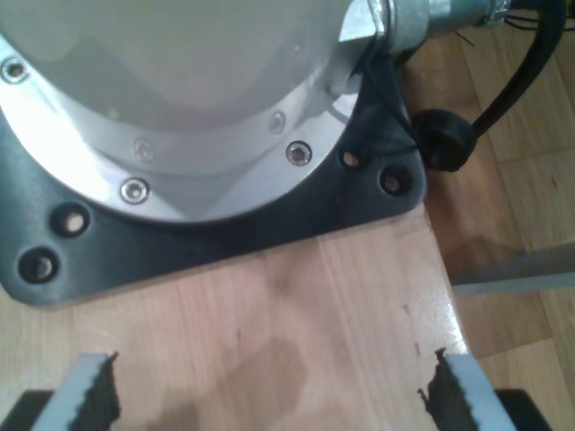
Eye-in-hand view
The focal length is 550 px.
Q: Can you tell how far the spot at pixel (446, 196) is from the camera?
A: 74.5 in
B: 38.8 in
A: B
Q: Can you tell how far the spot at pixel (482, 243) is from the camera?
A: 24.6 in
B: 38.6 in
A: B
Q: Can you tell how far the spot at pixel (236, 41) is from the camera?
A: 1.4 in
B: 3.0 in
A: B
Q: Can you tell how far the spot at pixel (207, 76) is from the camera?
A: 2.1 in
B: 3.3 in
A: B
Q: Can you tell how far the spot at pixel (340, 69) is from the camera?
A: 45.2 in
B: 21.0 in
C: 4.5 in
D: 9.7 in
A: C
Q: Can you tell how far the spot at pixel (308, 226) is from the camera?
A: 7.6 in
B: 5.3 in
C: 3.7 in
A: A
Q: For this image, determine the depth of the spot at pixel (75, 379).
A: 2.3 in
B: 4.5 in
A: B
